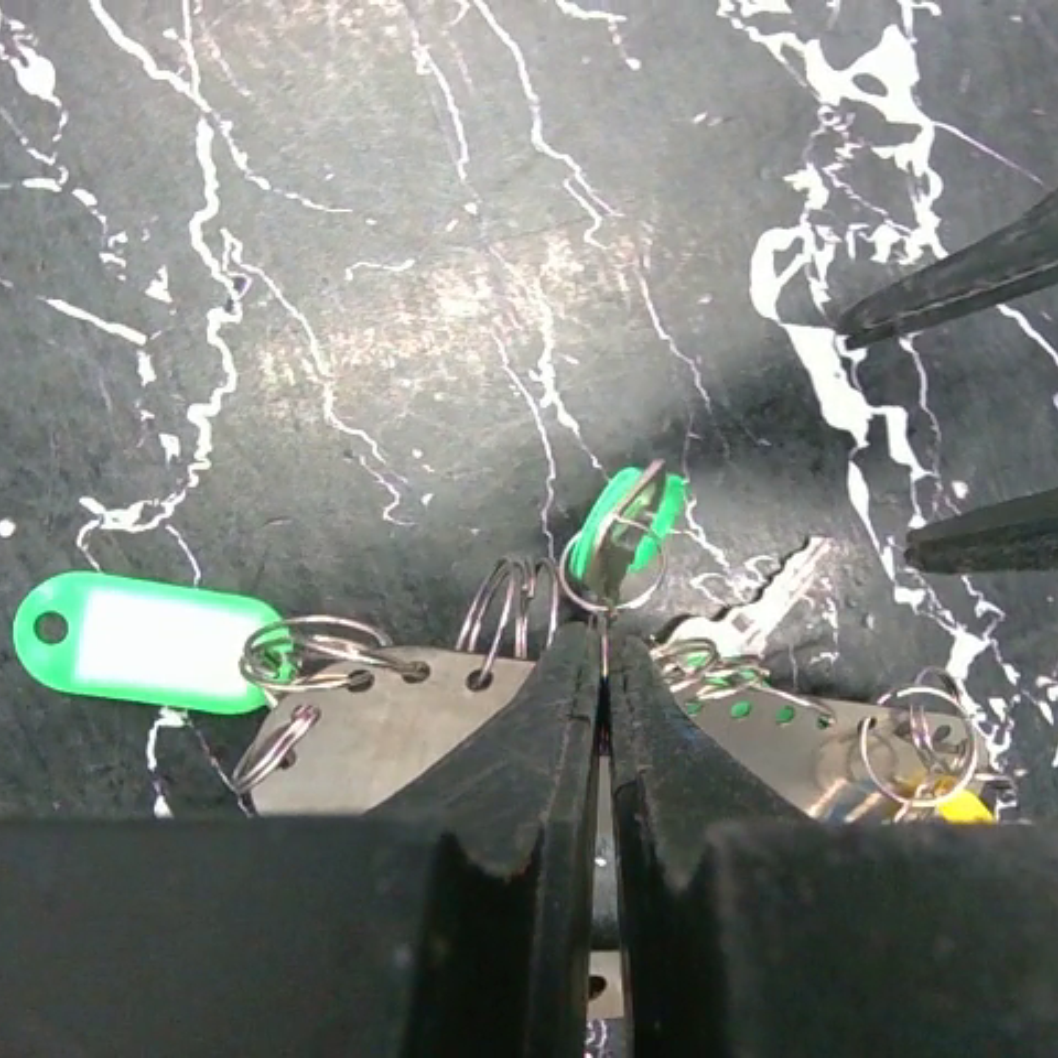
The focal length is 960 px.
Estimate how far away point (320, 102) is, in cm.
18.3
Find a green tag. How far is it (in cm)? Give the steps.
Location: (131, 640)
Edge pixels: (13, 622), (238, 656)
Size in the image = sqrt((238 - 13)**2 + (656 - 622)**2) = 228 px
Physical size ~ 3.9 cm
Distance = focal length * physical size / size in the image = 960 * 3.9 / 228 = 16.4 cm
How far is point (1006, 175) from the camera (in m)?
0.225
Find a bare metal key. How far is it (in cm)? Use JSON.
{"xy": [748, 622], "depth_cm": 21.0}
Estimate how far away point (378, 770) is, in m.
0.189
